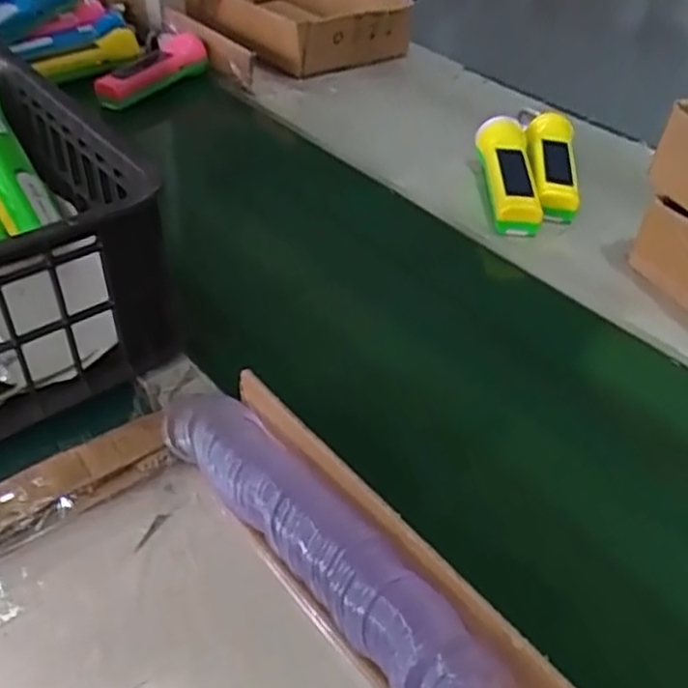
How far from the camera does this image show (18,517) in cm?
39.9

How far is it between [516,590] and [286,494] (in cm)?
35.2

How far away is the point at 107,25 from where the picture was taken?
1031mm

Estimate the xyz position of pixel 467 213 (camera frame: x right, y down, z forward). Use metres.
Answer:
(0.138, -0.146, 0.807)

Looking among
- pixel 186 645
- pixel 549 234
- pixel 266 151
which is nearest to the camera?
pixel 186 645

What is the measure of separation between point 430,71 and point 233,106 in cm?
29.5

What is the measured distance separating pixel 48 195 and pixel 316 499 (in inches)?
15.18

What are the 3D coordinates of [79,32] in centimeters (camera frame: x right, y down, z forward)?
(-37.0, -43.6, 101.1)

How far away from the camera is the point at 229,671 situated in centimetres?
36.3

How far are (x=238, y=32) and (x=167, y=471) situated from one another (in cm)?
87.4

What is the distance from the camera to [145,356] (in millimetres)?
515

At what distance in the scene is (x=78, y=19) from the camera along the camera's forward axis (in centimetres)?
105.3

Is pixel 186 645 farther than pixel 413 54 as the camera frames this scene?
No

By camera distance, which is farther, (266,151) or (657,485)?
(266,151)

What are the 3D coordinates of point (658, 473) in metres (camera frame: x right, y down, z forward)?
(0.260, 0.107, 0.597)

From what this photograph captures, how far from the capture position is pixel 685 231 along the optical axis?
1.989 feet

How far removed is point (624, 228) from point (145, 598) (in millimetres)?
560

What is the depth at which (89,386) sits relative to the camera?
19.40 inches

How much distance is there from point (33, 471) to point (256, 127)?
629mm

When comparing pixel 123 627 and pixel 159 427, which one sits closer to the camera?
pixel 123 627

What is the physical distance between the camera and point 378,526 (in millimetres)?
371

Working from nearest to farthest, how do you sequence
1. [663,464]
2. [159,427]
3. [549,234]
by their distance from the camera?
1. [159,427]
2. [663,464]
3. [549,234]

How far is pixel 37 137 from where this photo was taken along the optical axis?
0.648 m
